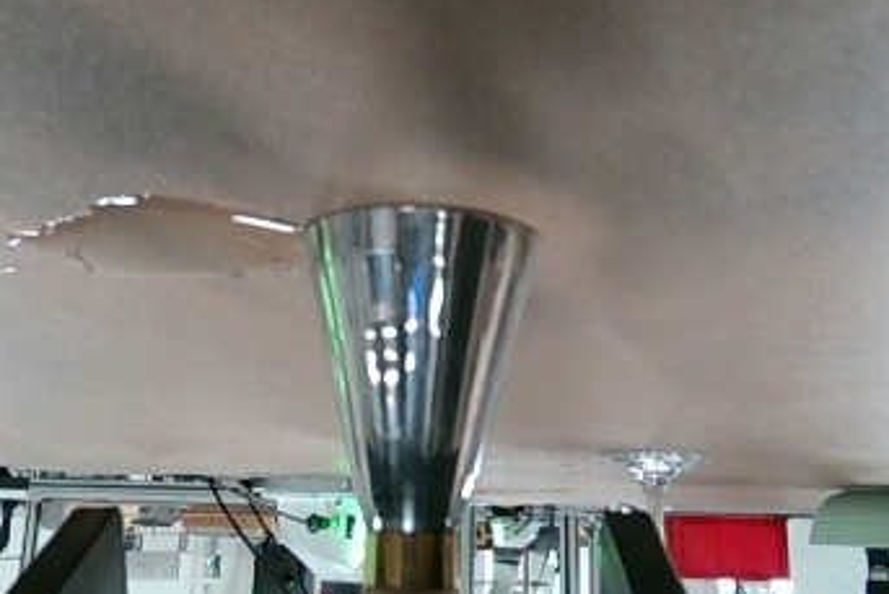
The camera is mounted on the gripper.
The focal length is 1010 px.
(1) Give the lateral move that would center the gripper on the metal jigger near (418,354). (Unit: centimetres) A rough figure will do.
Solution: 1 to the right
